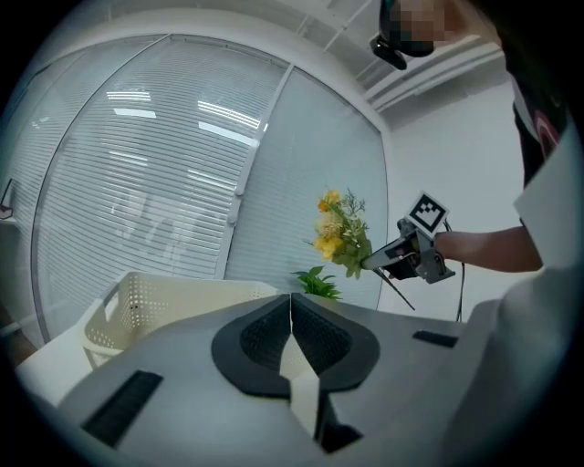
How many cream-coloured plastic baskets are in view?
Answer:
One
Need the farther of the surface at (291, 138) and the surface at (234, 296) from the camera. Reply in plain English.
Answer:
When the surface at (291, 138) and the surface at (234, 296) are compared by camera distance, the farther is the surface at (291, 138).
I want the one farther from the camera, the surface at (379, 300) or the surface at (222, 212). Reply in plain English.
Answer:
Comparing the surface at (222, 212) and the surface at (379, 300), the more distant object is the surface at (379, 300).
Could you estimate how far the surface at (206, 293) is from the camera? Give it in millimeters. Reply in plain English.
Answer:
The surface at (206, 293) has a depth from the camera of 301 millimeters.
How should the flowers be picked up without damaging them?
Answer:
Gently, by the stems
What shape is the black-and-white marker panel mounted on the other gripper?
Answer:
Square
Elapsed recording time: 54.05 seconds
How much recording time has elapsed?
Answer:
The elapsed recording time is 54.05 seconds.
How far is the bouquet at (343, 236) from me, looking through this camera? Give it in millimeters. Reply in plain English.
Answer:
As far as I can tell, the bouquet at (343, 236) is 255 millimeters from the camera.
